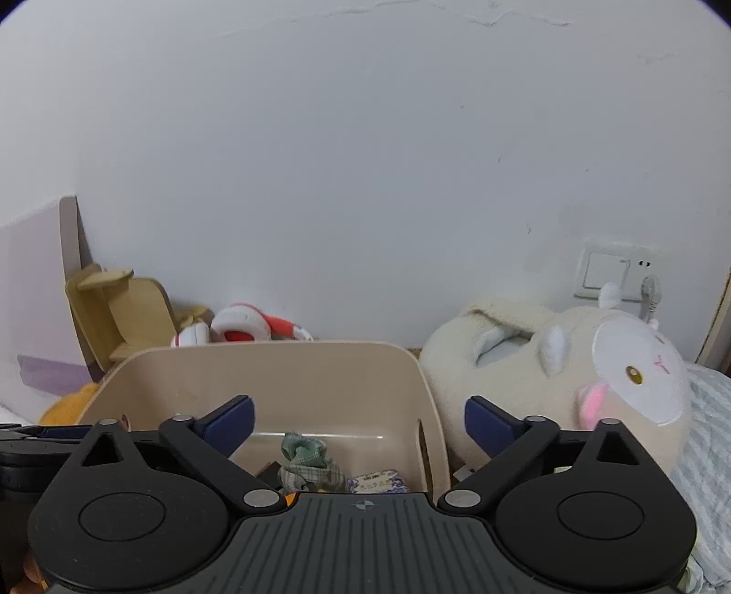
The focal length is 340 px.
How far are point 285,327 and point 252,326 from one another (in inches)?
1.83

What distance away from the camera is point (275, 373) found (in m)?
0.314

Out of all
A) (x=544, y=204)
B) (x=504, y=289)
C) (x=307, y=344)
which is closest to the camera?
(x=307, y=344)

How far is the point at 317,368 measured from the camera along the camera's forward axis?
1.020ft

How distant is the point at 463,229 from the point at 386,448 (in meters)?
0.266

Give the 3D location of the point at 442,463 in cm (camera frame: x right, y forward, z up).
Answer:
(4.6, 19.0, -8.6)

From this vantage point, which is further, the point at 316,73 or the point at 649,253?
the point at 649,253

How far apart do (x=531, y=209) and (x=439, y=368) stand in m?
0.234

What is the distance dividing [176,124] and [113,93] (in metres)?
0.143

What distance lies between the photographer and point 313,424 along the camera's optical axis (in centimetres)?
34.5

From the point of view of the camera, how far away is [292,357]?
0.307 meters

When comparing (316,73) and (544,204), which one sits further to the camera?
(544,204)

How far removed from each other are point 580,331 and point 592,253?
0.656 ft

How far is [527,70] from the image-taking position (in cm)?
28.0

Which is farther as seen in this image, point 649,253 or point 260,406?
point 649,253

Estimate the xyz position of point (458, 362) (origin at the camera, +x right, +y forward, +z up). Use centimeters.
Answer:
(8.7, 31.1, -4.0)

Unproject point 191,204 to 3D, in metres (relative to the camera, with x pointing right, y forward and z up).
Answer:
(-0.236, 0.400, 0.156)

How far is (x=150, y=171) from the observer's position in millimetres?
374

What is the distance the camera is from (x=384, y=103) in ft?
1.061

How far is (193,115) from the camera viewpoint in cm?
33.5

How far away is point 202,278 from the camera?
1.502 feet

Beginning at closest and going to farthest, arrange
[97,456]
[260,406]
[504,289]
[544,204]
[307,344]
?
1. [97,456]
2. [307,344]
3. [260,406]
4. [544,204]
5. [504,289]

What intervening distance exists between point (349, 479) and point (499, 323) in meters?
0.233
